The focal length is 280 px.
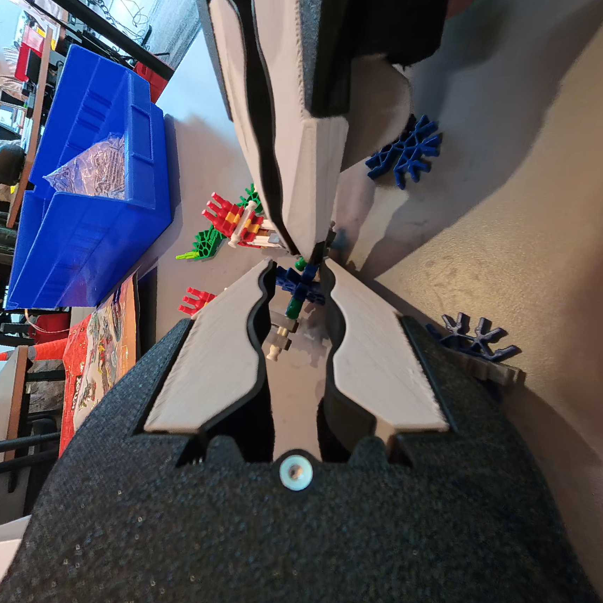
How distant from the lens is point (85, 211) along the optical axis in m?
0.265

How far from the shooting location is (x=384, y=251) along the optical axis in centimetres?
15.0

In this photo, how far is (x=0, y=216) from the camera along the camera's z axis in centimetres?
235.6

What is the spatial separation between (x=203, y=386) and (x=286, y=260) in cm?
13.2

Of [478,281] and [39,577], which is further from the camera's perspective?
[478,281]

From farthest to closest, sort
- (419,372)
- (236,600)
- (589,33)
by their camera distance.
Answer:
(589,33), (419,372), (236,600)

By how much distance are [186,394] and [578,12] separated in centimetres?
19.7

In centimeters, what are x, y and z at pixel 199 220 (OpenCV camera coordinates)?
(-10.3, -8.3, 28.3)

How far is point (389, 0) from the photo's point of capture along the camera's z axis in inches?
2.85

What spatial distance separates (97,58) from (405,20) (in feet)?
1.359

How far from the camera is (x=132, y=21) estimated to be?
9.411ft

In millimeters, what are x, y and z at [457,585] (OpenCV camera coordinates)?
(22, 39, 41)

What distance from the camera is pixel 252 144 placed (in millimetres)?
117

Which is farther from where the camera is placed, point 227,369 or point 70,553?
point 227,369

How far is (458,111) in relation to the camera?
132mm

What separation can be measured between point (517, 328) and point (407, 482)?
0.299 feet

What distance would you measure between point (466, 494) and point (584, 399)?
0.079 metres

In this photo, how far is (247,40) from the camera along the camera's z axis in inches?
3.73

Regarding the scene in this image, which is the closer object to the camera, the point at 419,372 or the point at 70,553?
the point at 70,553

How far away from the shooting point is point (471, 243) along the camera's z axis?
0.123 m

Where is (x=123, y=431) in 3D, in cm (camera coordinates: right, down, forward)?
(-3.9, 2.8, 6.3)

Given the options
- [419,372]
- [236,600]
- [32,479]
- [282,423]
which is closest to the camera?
[236,600]

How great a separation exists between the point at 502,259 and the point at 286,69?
0.107m
